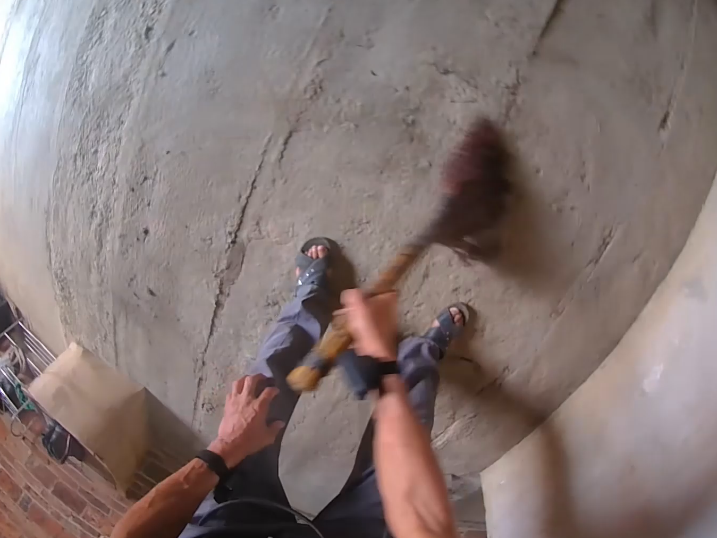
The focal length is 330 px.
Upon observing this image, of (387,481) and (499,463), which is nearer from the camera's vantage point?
(387,481)

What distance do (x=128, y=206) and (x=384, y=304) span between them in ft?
3.26

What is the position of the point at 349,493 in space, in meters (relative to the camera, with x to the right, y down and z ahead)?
(-0.013, 0.402, 0.485)

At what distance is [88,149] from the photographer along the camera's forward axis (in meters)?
0.85

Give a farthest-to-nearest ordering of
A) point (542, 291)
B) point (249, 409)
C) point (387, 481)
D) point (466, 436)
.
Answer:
point (466, 436) > point (542, 291) > point (249, 409) > point (387, 481)

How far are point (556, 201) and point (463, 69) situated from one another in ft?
1.44

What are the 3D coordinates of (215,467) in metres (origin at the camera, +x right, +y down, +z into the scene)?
(-0.214, 0.296, 0.389)

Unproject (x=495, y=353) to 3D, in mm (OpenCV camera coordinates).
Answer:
(469, 283, 1019)

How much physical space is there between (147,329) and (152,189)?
0.62 m

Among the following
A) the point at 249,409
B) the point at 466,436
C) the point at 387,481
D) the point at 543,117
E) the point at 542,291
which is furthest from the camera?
the point at 466,436

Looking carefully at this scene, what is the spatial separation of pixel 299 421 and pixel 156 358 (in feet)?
2.31

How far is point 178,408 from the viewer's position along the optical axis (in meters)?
1.32

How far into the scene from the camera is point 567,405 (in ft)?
3.41

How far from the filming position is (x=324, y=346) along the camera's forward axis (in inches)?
18.53

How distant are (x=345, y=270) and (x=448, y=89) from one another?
0.58 meters

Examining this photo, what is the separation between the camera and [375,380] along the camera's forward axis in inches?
16.07

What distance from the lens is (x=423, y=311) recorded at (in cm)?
99.0

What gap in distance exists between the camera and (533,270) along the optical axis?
887 millimetres

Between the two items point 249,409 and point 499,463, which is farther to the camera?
point 499,463

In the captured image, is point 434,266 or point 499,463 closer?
point 434,266

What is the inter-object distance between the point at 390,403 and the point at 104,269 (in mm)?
1285

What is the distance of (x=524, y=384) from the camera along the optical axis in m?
1.05

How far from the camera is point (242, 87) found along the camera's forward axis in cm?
75.6
